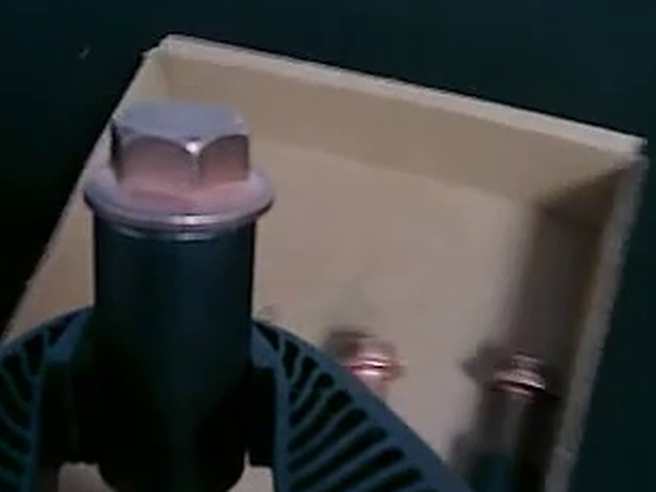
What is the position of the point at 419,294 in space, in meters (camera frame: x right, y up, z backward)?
(0.028, -0.015, -0.309)

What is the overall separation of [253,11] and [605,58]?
12.7 cm

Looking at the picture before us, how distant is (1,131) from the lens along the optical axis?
1.164 feet

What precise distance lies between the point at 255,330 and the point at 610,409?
7.52 inches

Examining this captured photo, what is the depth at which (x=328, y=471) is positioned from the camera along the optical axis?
102 mm

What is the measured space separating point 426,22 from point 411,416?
146 millimetres

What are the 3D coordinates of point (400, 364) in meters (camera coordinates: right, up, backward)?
(0.021, -0.035, -0.300)

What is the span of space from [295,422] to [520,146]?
19.8 centimetres

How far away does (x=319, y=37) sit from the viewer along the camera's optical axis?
0.359 meters

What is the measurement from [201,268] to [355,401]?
23 millimetres

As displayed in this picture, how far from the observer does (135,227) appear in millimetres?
108

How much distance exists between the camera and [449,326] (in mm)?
304

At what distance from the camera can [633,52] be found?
1.130 ft

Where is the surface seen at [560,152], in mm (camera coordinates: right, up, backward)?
(66, 27, -289)

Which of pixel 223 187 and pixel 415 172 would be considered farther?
pixel 415 172

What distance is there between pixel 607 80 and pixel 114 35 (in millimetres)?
180

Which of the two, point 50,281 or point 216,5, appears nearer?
point 50,281

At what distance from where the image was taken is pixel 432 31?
35.6cm

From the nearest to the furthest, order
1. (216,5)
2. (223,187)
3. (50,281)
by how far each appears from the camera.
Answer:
(223,187) < (50,281) < (216,5)

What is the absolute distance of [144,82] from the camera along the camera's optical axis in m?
0.311

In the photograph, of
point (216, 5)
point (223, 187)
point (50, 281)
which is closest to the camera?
point (223, 187)

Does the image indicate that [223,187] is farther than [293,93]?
No

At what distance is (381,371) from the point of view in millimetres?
294
